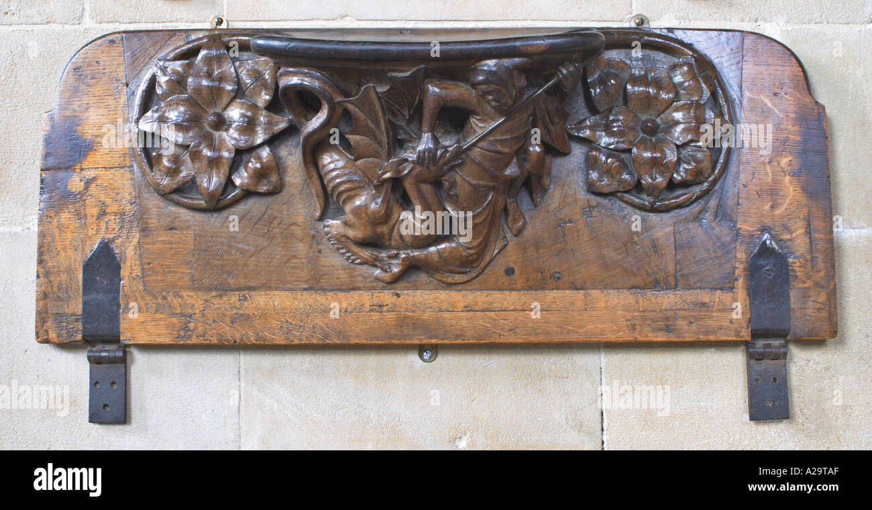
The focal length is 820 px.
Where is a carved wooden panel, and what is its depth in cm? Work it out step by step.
Pixel: (433, 187)
Edges: (43, 187), (824, 187)
Size in pixels = 824 - 43 = 781 px
True size ~ 66.1 cm
Depth = focal length * true size / size in pixels = 820 * 66.1 / 781 = 69.4 cm
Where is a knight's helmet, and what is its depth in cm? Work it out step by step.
Pixel: (500, 74)
Edges: (470, 72), (526, 78)
Size in pixels = sqrt((526 - 470)**2 + (78 - 72)**2) = 56 px
True size ~ 4.3 cm
Depth = focal length * true size / size in pixels = 820 * 4.3 / 56 = 63.0 cm
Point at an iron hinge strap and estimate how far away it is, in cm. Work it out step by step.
Pixel: (768, 331)
Edges: (768, 235), (768, 419)
Size in pixels = 419 - 235 = 184 px
True size ~ 15.5 cm
Depth = focal length * true size / size in pixels = 820 * 15.5 / 184 = 69.1 cm
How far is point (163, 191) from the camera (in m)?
0.694
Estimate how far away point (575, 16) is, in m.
0.725
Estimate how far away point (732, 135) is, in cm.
70.0
